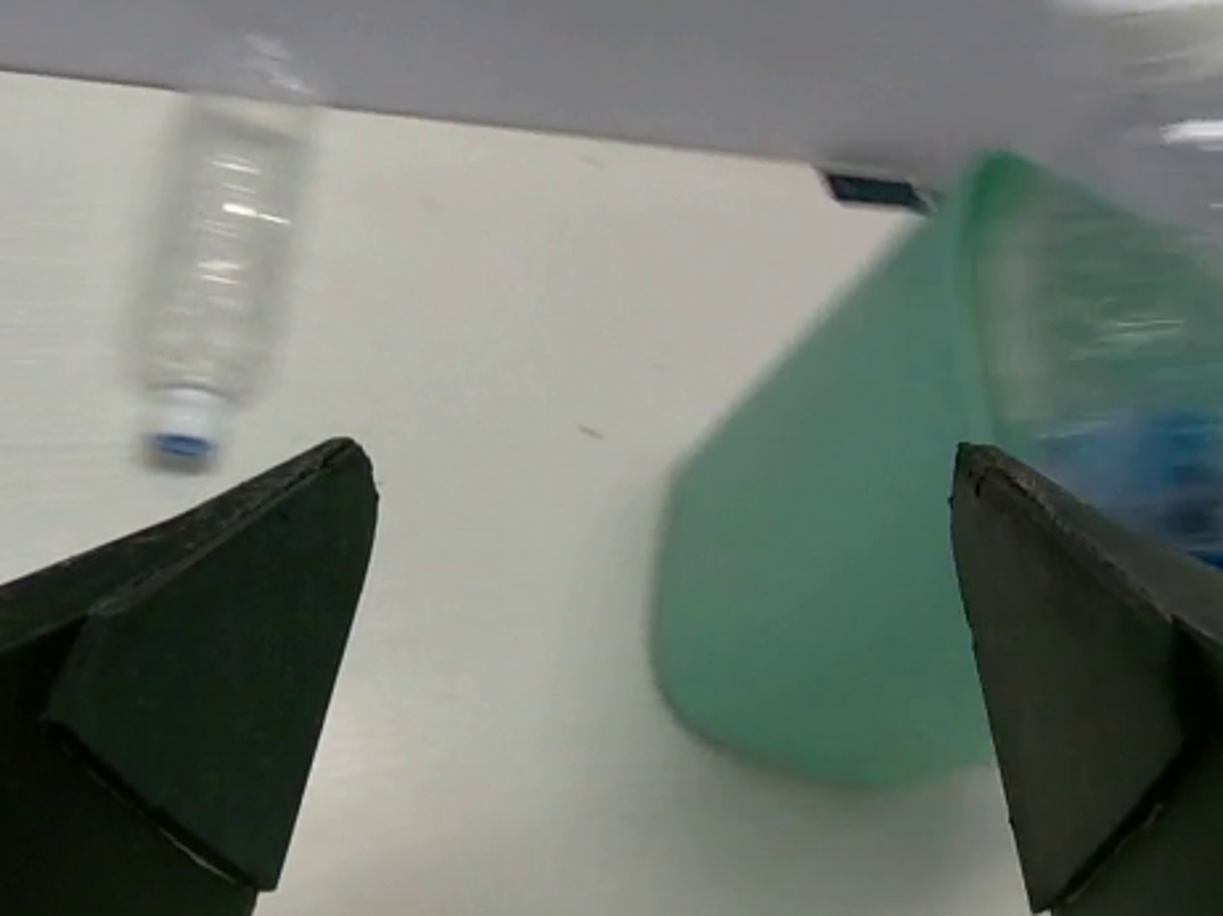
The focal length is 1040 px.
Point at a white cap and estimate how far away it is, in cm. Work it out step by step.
Position in the image: (189, 416)
Opposite edges: (151, 418), (224, 430)
Span in pixels = sqrt((224 - 151)^2 + (430 - 418)^2) = 74 px
Actual span: about 3.1 cm
Distance = focal length * actual span / span in pixels = 1040 * 3.1 / 74 = 43.6 cm
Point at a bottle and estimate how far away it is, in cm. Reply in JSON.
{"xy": [234, 173], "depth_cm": 54.2}
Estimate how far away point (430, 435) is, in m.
0.52
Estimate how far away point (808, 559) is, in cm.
42.5
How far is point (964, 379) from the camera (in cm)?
36.0
